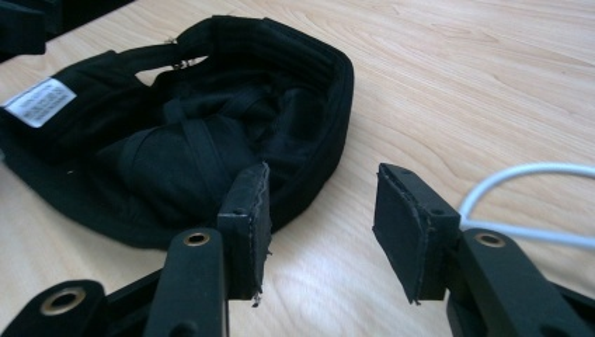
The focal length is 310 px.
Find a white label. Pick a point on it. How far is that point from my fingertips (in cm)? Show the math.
Where the fingertips would meet: pixel (321, 186), depth ≈ 11.2 cm
White label: pixel (38, 103), depth ≈ 18.1 cm
Forward = object depth - fingertip depth = 18.1 - 11.2 = 6.9 cm
Right of the fingertips ≈ -16.3 cm
Down from the fingertips ≈ -4.5 cm
Total distance = √(forward² + right² + down²) = √(6.9² + (-16.3)² + (-4.5)²) = 18.3 cm
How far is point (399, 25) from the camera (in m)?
0.30
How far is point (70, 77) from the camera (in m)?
0.20
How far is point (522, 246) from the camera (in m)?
0.16
